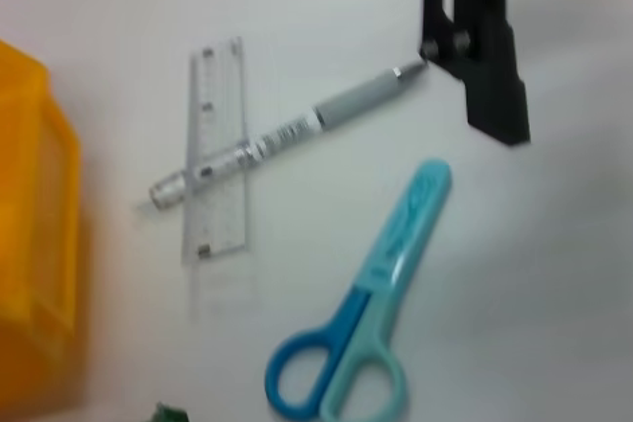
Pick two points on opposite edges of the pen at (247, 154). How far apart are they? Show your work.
True span ≈ 13.8 cm
Opposite edges: (152, 200), (424, 69)
Span in the image = √((424 − 152)² + (200 − 69)²) = 302 px
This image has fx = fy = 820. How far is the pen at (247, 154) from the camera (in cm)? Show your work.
Distance from the camera = focal length × true span / span in the image = 820 × 13.8 / 302 = 37.5 cm
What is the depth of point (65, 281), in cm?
32.0
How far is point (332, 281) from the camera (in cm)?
32.6
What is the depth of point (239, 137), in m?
0.381
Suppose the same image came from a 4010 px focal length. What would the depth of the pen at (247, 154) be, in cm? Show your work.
Distance from the camera = focal length × true span / span in the image = 4010 × 13.8 / 302 = 183.2 cm
